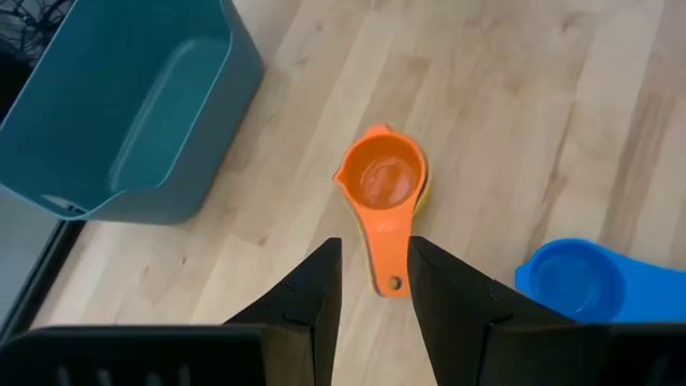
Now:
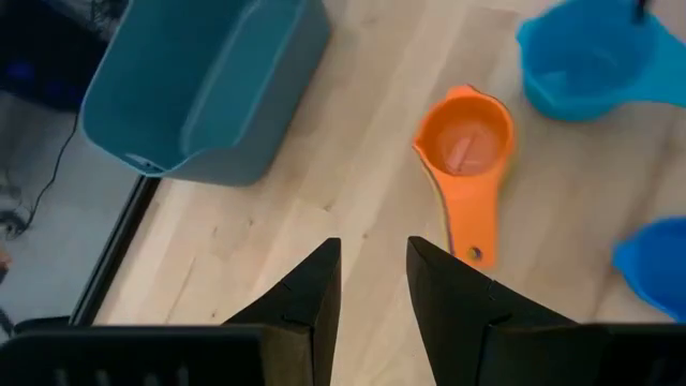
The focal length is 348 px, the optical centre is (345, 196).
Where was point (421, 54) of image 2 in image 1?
[346, 95]
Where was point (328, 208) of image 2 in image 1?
[262, 244]
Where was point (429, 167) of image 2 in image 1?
[351, 202]
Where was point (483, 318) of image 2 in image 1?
on the gripper
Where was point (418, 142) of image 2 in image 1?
[340, 177]
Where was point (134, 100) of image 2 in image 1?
[55, 139]
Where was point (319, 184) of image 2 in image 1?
[252, 220]
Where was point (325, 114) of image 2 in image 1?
[257, 151]
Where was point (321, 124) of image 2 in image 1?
[253, 161]
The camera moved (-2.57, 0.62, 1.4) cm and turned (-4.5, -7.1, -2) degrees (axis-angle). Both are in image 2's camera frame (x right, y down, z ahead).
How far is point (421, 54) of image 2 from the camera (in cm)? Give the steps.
Match in image 1: (346, 95)
Lens distortion: small
Without the rotation = (346, 95) rotated by (4.5, 7.1, 2) degrees = (394, 64)
Shift in x = 394 − 421 = -27 px
Pixels from centre = 394 − 345 = 49 px
Depth = (focal length × move right − pixels from centre × move ahead) / shift = (348 × (-2.57) − 49 × 1.4) / (-27) = (-894.36 − 68.6) / (-27) = -962.96 / (-27) = 35.7 cm
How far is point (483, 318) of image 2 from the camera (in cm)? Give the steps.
Match in image 1: it moves with the camera, so can't triangulate
Depth ≈ 6.2 cm
